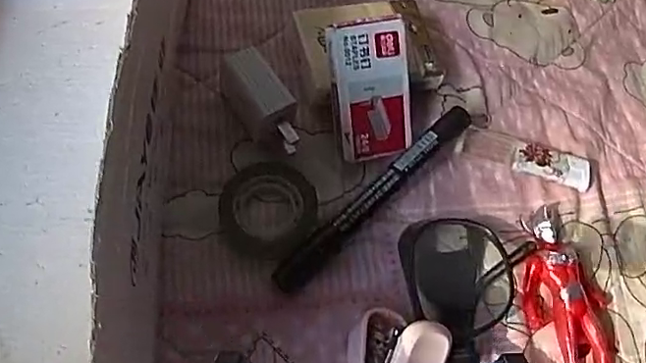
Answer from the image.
Which way, right or left, should the view swing so the shot moves off the white lighter at [553, 166] and onto the black marker at [370, 197]?
Left
Rotating the picture 90 degrees counterclockwise, which would sit farther right, the grey charger at [261, 94] or the white lighter at [553, 166]?
The white lighter
If you edit the photo so the black marker at [370, 197] and the white lighter at [553, 166] trade places, would the white lighter at [553, 166] then be on the left or right of the black marker at [370, 197]?
Left
